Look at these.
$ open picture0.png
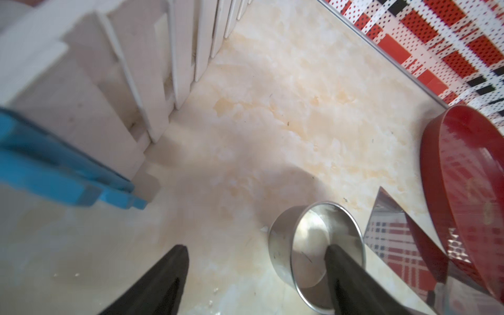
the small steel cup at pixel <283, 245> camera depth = 0.130 metres
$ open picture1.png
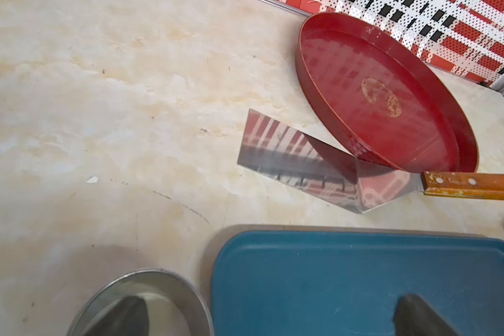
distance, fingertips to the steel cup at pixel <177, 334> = 0.122 metres
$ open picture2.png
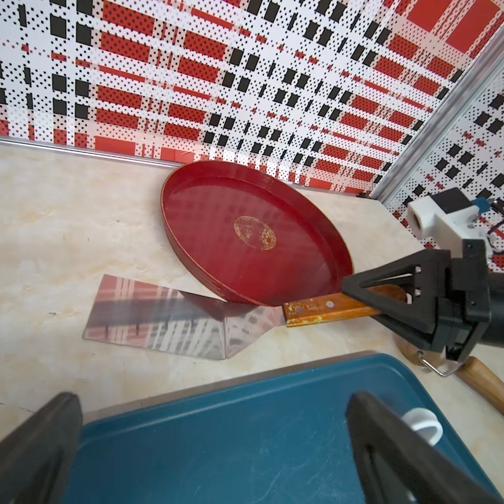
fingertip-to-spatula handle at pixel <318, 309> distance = 0.216 metres
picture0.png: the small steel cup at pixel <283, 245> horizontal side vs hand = Right
